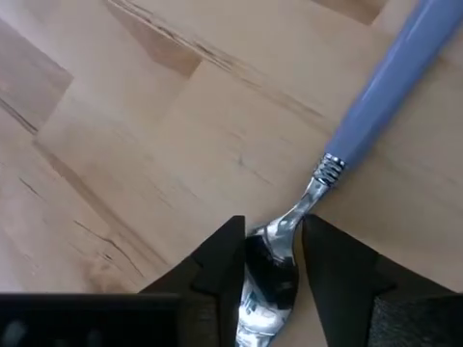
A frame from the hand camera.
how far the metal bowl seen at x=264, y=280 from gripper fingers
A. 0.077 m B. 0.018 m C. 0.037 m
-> B
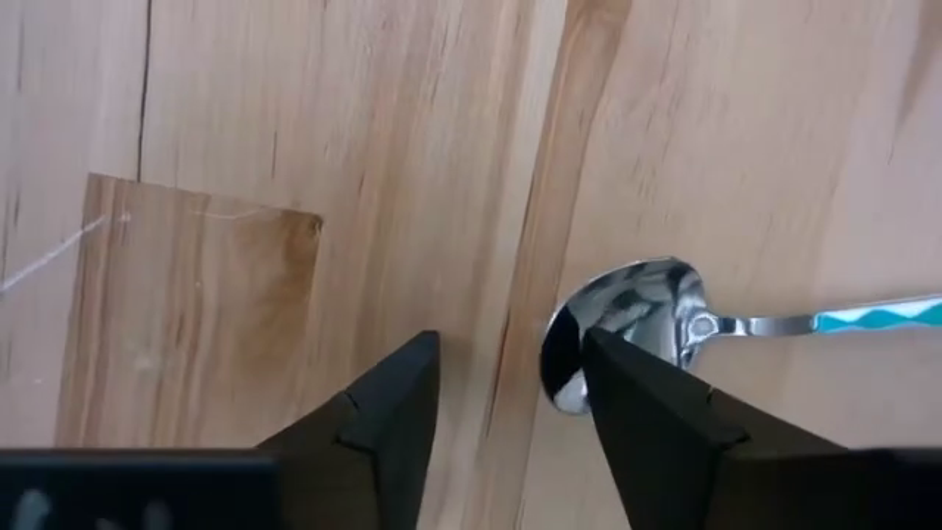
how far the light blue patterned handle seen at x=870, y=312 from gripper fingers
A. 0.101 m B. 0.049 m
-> A
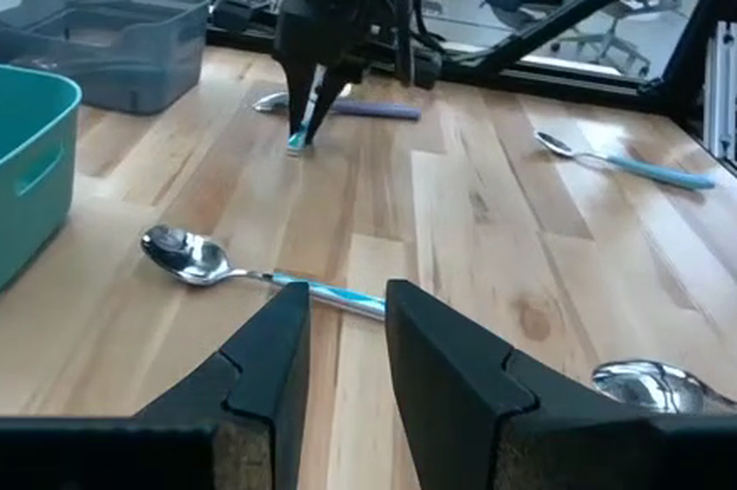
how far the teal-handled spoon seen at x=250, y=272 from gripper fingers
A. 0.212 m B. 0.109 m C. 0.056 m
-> A
